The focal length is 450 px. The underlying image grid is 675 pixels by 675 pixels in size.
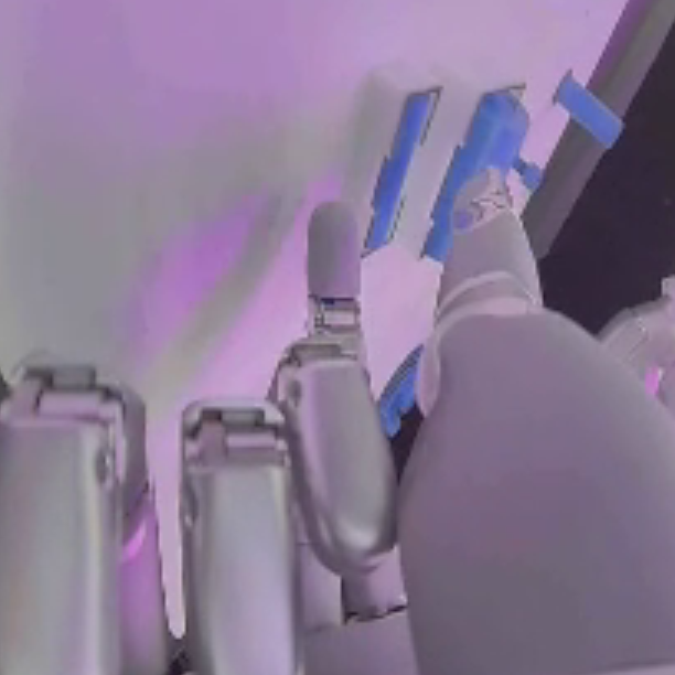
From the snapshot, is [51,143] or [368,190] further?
[368,190]

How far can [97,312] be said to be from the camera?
0.10 metres

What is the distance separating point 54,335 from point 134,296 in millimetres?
22

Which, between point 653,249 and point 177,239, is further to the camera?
point 653,249

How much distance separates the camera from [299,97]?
110mm

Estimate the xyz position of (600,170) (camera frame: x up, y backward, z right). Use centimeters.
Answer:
(24.2, -68.1, 45.5)

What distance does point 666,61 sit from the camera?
0.54 m

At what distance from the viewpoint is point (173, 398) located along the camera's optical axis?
14.9 centimetres

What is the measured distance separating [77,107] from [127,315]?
5.0 cm

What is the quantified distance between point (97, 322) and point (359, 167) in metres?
0.09

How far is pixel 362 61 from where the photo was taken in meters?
0.12

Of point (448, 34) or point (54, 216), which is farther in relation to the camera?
point (448, 34)

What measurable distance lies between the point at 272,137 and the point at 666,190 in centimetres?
77.1

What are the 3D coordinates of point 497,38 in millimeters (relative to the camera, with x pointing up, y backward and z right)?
(98, -159, 62)

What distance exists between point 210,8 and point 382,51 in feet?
0.19

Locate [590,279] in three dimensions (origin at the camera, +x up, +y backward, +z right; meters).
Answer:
(0.092, -0.764, 0.478)

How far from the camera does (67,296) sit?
9.3 cm

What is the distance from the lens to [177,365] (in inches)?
5.54

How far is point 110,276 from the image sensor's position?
0.10 m

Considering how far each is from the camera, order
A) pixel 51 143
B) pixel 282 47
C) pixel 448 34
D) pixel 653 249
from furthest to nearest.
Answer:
1. pixel 653 249
2. pixel 448 34
3. pixel 282 47
4. pixel 51 143

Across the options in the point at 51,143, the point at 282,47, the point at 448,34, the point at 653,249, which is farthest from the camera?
the point at 653,249

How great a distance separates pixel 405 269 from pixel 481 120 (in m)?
0.10

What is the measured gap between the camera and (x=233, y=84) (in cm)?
9.4
